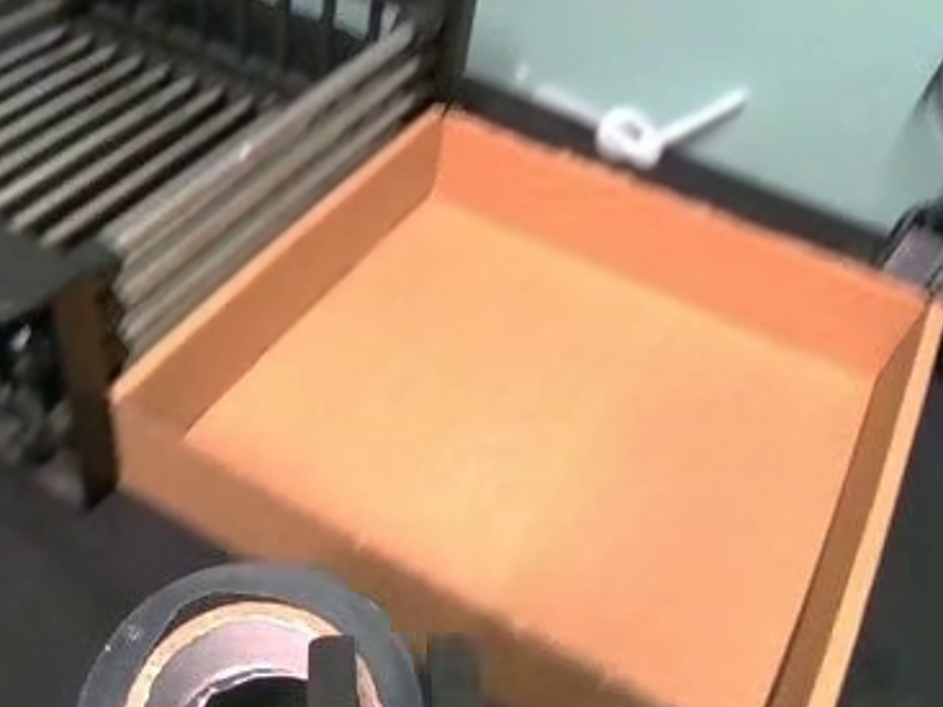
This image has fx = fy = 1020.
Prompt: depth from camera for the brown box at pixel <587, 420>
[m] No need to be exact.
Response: 0.34 metres

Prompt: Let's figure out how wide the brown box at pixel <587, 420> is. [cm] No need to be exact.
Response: 20 centimetres

